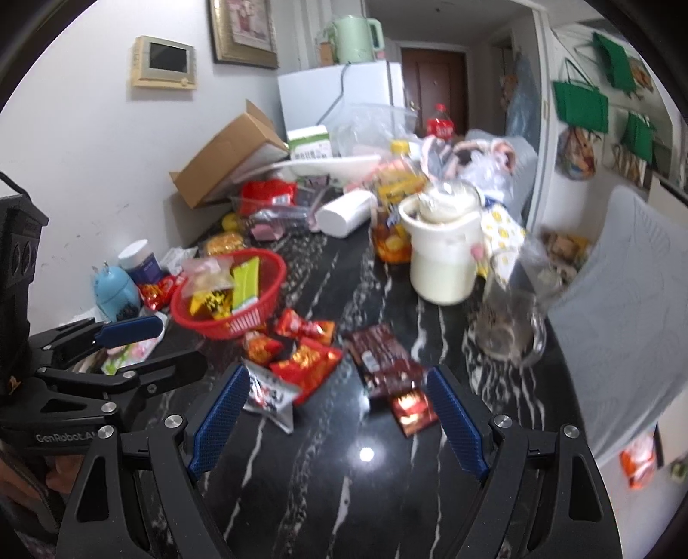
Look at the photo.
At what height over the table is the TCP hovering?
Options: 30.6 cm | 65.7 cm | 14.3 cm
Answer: 14.3 cm
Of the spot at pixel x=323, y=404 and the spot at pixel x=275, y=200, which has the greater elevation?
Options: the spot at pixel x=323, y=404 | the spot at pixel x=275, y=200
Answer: the spot at pixel x=275, y=200
